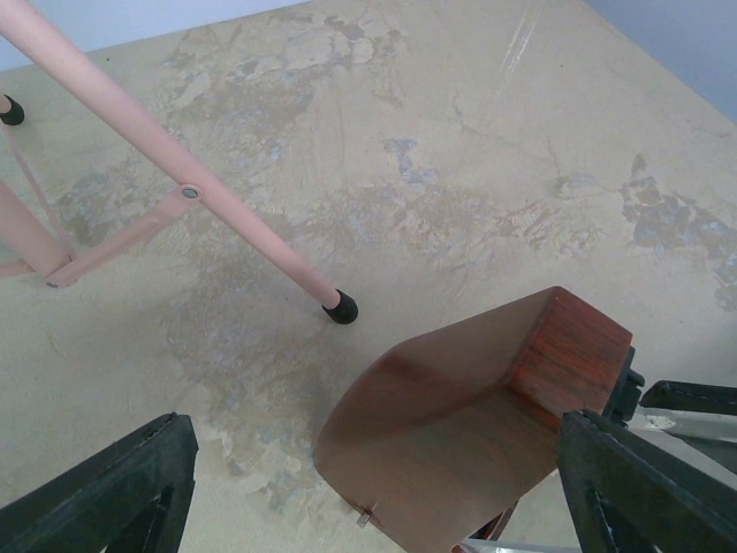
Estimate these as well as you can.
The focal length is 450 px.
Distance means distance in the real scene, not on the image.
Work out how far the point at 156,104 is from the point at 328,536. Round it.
~37 centimetres
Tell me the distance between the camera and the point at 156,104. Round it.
~40 centimetres
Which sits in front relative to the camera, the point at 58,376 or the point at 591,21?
The point at 58,376
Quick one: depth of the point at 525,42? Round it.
~52 centimetres
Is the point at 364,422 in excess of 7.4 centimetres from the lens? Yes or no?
Yes
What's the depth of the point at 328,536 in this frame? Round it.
~26 centimetres
